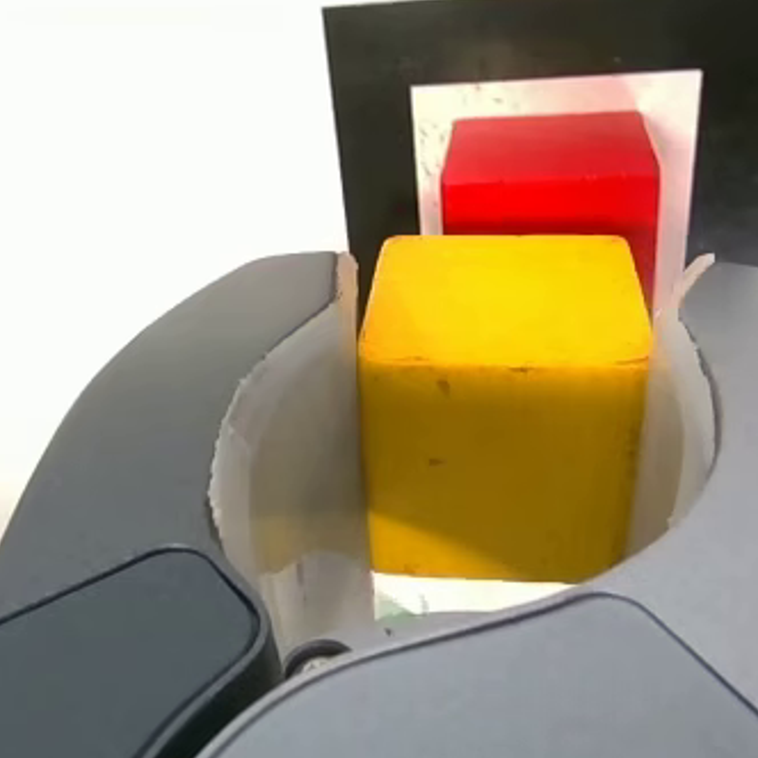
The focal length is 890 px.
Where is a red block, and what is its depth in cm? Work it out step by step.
Position in the image: (576, 172)
Edges: (444, 207), (658, 207)
Size in pixels = 658 - 444 = 214 px
Physical size ≈ 3.9 cm
Distance from the camera = focal length * physical size / size in pixels = 890 * 3.9 / 214 = 16.2 cm
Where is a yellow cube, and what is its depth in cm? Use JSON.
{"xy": [521, 423], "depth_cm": 11.8}
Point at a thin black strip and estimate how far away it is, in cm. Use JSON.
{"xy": [729, 26], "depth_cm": 18.1}
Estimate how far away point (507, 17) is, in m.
0.188
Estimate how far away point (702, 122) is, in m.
0.192
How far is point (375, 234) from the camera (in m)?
0.219
